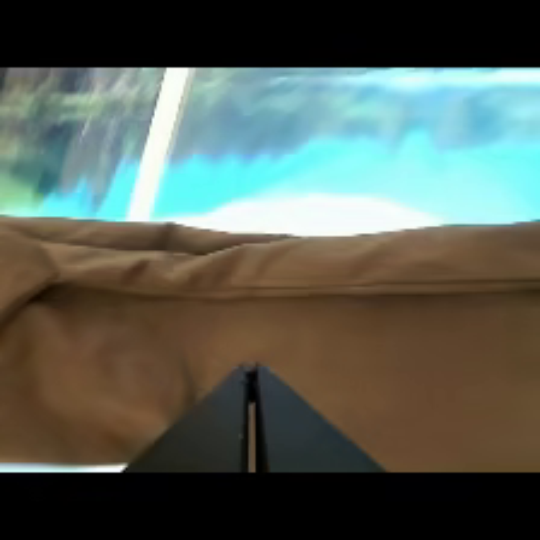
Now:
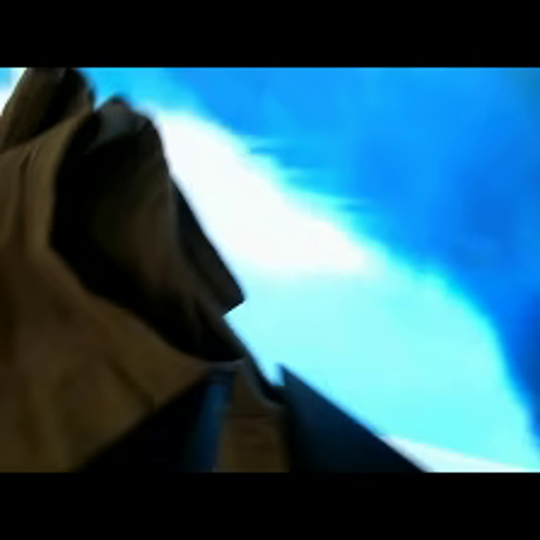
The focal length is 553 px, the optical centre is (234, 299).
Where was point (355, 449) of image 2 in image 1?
on the gripper
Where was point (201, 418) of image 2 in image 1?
on the gripper
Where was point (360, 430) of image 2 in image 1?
on the gripper
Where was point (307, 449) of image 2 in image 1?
on the gripper
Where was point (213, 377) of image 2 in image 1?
on the gripper
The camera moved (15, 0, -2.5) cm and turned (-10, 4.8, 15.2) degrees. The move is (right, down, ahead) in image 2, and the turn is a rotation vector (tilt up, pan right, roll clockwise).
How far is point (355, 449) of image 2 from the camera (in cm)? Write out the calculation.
In image 1: it moves with the camera, so can't triangulate
Depth by eye ~ 11.0 cm
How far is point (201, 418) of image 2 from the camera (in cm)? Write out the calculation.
In image 1: it moves with the camera, so can't triangulate
Depth by eye ~ 12.3 cm
